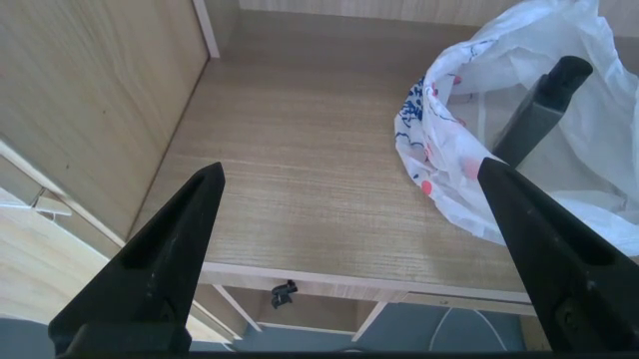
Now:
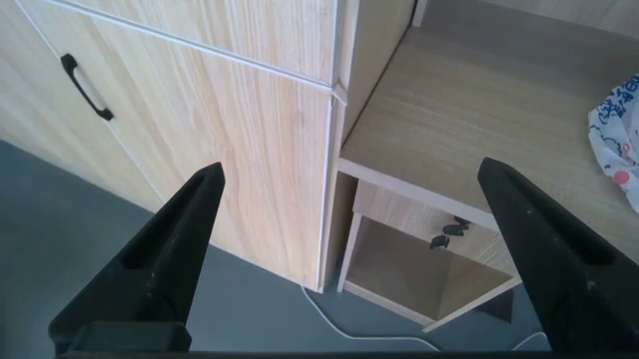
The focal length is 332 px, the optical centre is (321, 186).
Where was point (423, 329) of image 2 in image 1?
[352, 339]
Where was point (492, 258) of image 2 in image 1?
[347, 292]
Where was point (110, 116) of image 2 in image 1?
out of view
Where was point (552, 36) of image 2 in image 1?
[363, 34]
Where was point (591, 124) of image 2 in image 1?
[396, 132]
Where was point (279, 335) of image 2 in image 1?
out of view
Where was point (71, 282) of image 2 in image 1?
out of view
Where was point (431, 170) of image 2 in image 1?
[234, 236]
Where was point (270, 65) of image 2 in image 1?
out of view
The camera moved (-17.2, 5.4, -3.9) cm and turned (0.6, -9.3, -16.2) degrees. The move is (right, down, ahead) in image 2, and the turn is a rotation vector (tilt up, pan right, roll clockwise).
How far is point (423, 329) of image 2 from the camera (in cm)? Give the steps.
Same point in image 1: (352, 339)
Lens distortion: small
Corrected for the turn = (352, 339) rotated by (-0.6, 9.3, 16.2) degrees = (361, 356)
Parallax in x = 361 - 423 = -62 px
Pixels from centre = 361 - 321 = 40 px
Depth = (focal length · move right - pixels from centre · move ahead) / parallax = (332 · (-17.2) - 40 · (-3.9)) / (-62) = (-5710.4 - (-156)) / (-62) = -5554.4 / (-62) = 89.6 cm
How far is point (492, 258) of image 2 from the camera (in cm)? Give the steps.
Same point in image 1: (347, 292)
Lens distortion: small
Corrected for the turn = (347, 292) rotated by (-0.6, 9.3, 16.2) degrees = (370, 309)
Parallax in x = 370 - 492 = -122 px
Pixels from centre = 370 - 321 = 49 px
Depth = (focal length · move right - pixels from centre · move ahead) / parallax = (332 · (-17.2) - 49 · (-3.9)) / (-122) = (-5710.4 - (-191.1)) / (-122) = -5519.3 / (-122) = 45.2 cm
